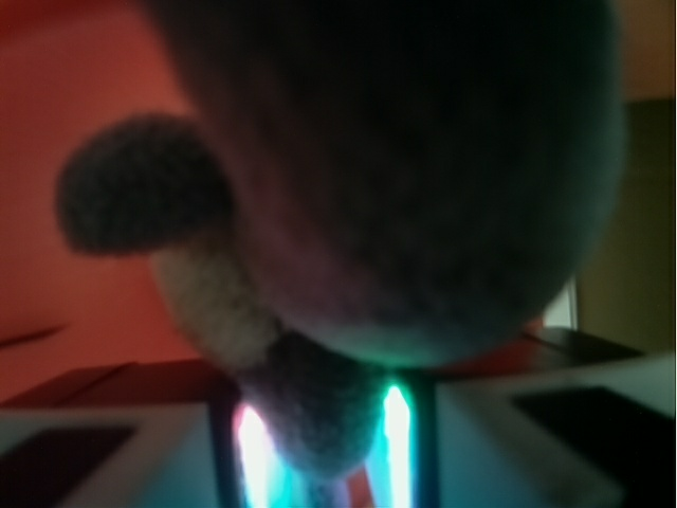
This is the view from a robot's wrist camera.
The picture puts point 36,269 at a depth of 116 millimetres.
Point 14,160 sits 106 millimetres from the camera.
Point 25,304 lies at roughly 118 millimetres from the camera.
As far as I can tell, point 51,49 is 100 millimetres from the camera.
